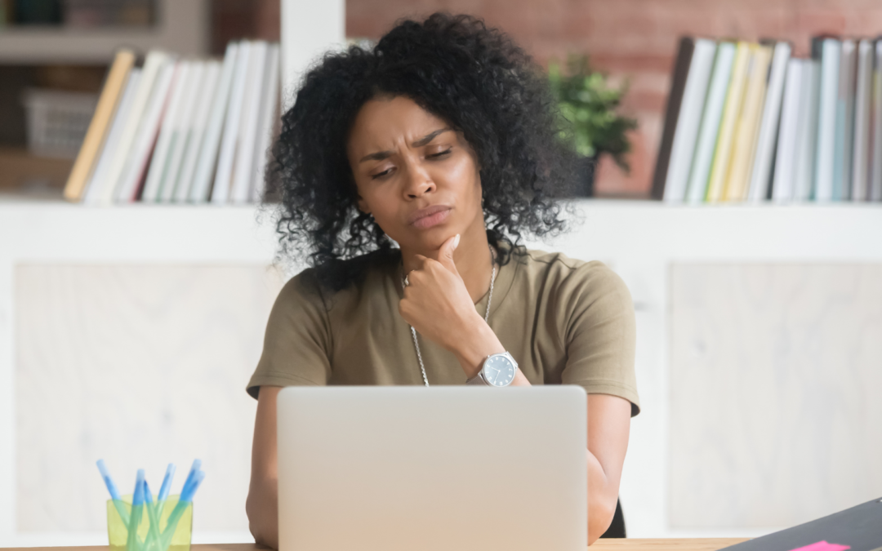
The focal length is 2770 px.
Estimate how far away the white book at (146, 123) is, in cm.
386.7
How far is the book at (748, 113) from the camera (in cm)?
387.4
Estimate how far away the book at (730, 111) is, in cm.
387.1
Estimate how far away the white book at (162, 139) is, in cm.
387.3
